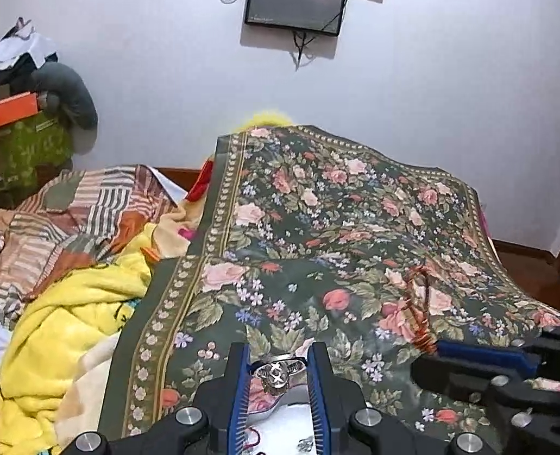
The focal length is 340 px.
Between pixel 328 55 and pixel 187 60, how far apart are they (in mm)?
629

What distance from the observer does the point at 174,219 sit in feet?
2.076

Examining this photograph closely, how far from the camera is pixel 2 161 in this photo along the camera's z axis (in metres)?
1.032

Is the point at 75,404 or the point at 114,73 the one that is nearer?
the point at 75,404

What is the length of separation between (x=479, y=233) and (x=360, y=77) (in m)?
0.940

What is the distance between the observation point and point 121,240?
2.558 feet

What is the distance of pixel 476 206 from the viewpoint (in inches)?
33.97

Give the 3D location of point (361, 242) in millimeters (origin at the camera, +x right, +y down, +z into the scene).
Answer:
(132, 24, 531)

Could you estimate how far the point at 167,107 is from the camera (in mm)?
1447

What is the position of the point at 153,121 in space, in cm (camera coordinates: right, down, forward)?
(-60.0, -52.5, 147.7)

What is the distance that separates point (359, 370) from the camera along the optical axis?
0.290m

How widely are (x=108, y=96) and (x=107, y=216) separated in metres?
0.901

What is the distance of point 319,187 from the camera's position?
75.1 centimetres

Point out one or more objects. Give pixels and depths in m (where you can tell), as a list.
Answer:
- floral bedspread (334, 223): 0.659 m
- chunky silver ring (279, 375)
- yellow blanket (61, 333): 0.313 m
- patchwork quilt (72, 223): 0.782 m

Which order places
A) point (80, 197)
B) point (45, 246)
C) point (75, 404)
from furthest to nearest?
point (80, 197), point (45, 246), point (75, 404)

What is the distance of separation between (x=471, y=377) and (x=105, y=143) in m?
1.770

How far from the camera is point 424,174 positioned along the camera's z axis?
2.949ft

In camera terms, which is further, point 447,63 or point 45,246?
point 447,63
